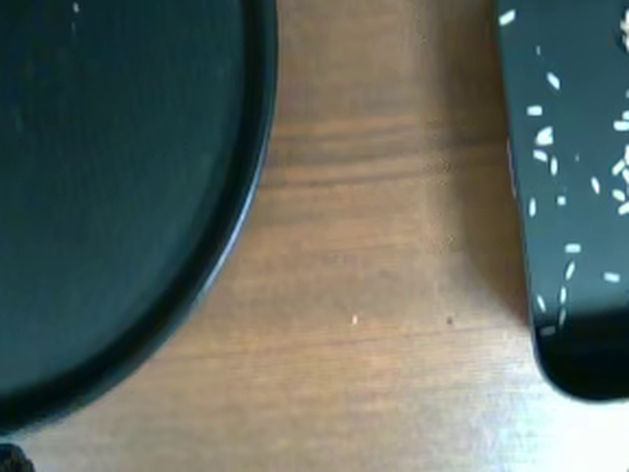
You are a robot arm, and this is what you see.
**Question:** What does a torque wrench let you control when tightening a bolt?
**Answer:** How much twisting force is applied

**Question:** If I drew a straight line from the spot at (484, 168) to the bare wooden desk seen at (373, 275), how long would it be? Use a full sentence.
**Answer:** Going straight from the spot at (484, 168) to the bare wooden desk seen at (373, 275) covers 2.6 in.

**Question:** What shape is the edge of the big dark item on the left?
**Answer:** Curved, like part of a circle

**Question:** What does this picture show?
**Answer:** It looks down on a brown wood-grain surface with a dark, round-edged item on the left and a black tray holding scattered white grains on the right.

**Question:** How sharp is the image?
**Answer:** Somewhat soft and blurry

